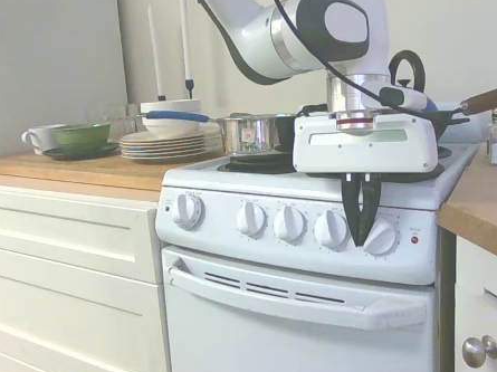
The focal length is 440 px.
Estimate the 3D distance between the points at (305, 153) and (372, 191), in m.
0.11
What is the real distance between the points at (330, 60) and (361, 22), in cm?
6.2
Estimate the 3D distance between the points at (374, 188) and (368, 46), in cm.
18.3
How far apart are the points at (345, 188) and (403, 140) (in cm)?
10.6
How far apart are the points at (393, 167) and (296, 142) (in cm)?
14.8
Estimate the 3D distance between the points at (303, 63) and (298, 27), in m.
0.04
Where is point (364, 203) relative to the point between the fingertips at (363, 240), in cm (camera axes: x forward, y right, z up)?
-1.3, 0.0, 5.1
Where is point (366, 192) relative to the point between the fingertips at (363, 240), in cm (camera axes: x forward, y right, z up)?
-1.5, 0.2, 6.6
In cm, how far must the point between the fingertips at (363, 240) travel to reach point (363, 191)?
6.9
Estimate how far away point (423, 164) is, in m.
0.53
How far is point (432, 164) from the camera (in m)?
0.54
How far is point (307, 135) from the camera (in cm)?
62.0
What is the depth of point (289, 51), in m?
0.51
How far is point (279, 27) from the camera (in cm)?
50.8
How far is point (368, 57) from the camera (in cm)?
55.5
